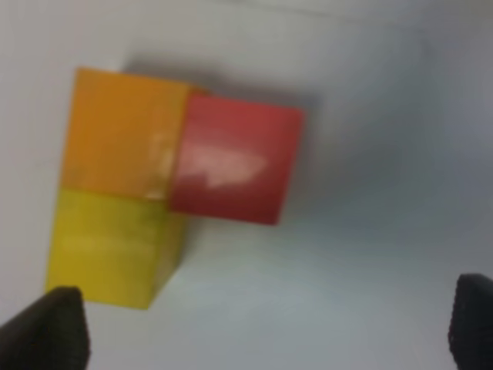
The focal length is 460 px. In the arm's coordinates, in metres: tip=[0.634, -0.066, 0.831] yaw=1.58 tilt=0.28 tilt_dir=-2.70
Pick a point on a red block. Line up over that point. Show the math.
Red block: at (236, 154)
Spot straight below the gripper: (278, 232)
Gap right in the picture ~ -0.012 m
Gap up in the picture ~ 0.037 m
Picture right, in the arm's axes = (cos(yaw), sin(yaw)) = (cos(1.58), sin(1.58)) = (-0.009, 1.000)
Picture up, in the arm's axes = (-sin(yaw), cos(yaw)) = (-1.000, -0.009)
Move = gap right * picture right + gap up * picture up = -0.012 * (-0.009, 1.000) + 0.037 * (-1.000, -0.009) = (-0.037, -0.012) m
Goal = tip + move = (0.634, -0.066) + (-0.037, -0.012) = (0.597, -0.078) m
Distance to move = sqrt((-0.037)**2 + (-0.012)**2) = 0.039 m
Lined up before moving (within 0.02 m)? 0.039 >= 0.02, so no
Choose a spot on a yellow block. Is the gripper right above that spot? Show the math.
Yellow block: at (115, 246)
Spot straight below the gripper: (278, 232)
Gap right in the picture ~ -0.053 m
Gap up in the picture ~ 0.006 m (as if seen from straight overhead; perspective puts the point's pixel below the landing spot)
Picture right, in the arm's axes = (cos(yaw), sin(yaw)) = (cos(1.58), sin(1.58)) = (-0.009, 1.000)
Picture up, in the arm's axes = (-sin(yaw), cos(yaw)) = (-1.000, -0.009)
Move = gap right * picture right + gap up * picture up = -0.053 * (-0.009, 1.000) + 0.006 * (-1.000, -0.009) = (-0.006, -0.053) m
Goal = tip + move = (0.634, -0.066) + (-0.006, -0.053) = (0.628, -0.119) m
Distance to move = sqrt((-0.006)**2 + (-0.053)**2) = 0.053 m
Lined up (within 0.02 m)? 0.053 >= 0.02, so no
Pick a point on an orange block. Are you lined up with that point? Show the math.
Orange block: at (127, 116)
Spot straight below the gripper: (278, 232)
Gap right in the picture ~ -0.048 m
Gap up in the picture ~ 0.049 m
Picture right, in the arm's axes = (cos(yaw), sin(yaw)) = (cos(1.58), sin(1.58)) = (-0.009, 1.000)
Picture up, in the arm's axes = (-sin(yaw), cos(yaw)) = (-1.000, -0.009)
Move = gap right * picture right + gap up * picture up = -0.048 * (-0.009, 1.000) + 0.049 * (-1.000, -0.009) = (-0.049, -0.048) m
Goal = tip + move = (0.634, -0.066) + (-0.049, -0.048) = (0.585, -0.114) m
Distance to move = sqrt((-0.049)**2 + (-0.048)**2) = 0.069 m
Lined up (within 0.02 m)? 0.069 >= 0.02, so no
